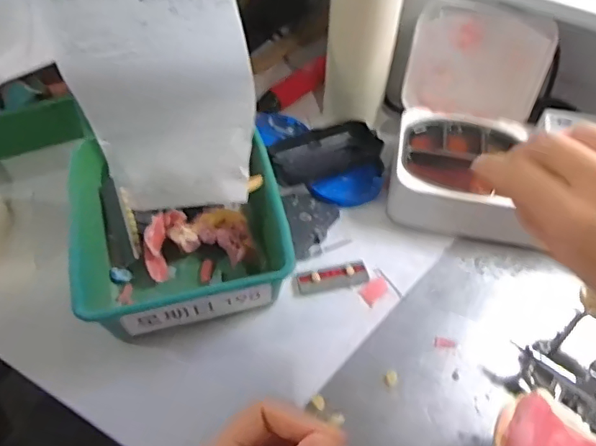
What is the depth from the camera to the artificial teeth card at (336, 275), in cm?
44.0
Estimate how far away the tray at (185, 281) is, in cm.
43.3
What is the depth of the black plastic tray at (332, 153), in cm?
50.9
